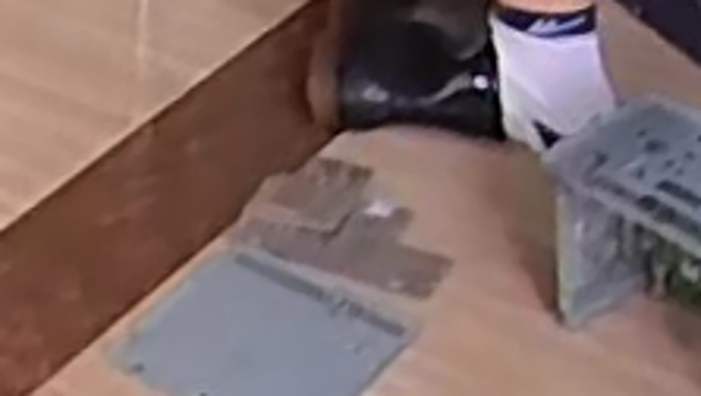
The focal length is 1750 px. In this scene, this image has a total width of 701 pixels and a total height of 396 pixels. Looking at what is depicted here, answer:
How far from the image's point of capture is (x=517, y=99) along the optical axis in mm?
1275

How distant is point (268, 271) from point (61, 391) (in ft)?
0.562

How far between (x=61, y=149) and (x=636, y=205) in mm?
485

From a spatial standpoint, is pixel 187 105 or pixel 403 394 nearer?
pixel 403 394

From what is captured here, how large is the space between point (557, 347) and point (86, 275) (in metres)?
0.346

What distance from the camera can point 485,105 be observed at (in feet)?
4.244

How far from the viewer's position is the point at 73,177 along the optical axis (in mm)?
1339

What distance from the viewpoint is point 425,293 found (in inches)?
48.27

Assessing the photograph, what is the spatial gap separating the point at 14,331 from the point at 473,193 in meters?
0.345

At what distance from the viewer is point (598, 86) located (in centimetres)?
124.4

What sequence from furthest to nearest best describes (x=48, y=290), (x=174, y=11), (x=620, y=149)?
(x=174, y=11)
(x=48, y=290)
(x=620, y=149)

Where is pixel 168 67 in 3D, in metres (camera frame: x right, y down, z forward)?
(-0.163, -0.117, 1.573)

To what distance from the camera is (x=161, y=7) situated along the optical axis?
62.01 inches

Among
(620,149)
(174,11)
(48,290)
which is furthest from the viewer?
(174,11)

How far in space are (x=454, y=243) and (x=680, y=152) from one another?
9.25 inches

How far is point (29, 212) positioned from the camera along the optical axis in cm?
131.3

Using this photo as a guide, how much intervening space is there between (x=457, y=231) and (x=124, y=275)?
24.4 cm

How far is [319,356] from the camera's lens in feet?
3.931

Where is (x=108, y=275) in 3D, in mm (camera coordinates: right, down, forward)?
(-176, 56, 1274)

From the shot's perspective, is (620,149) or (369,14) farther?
(369,14)

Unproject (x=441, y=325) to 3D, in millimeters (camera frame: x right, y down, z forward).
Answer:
(63, 88, 1204)

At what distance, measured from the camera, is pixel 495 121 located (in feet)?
4.227
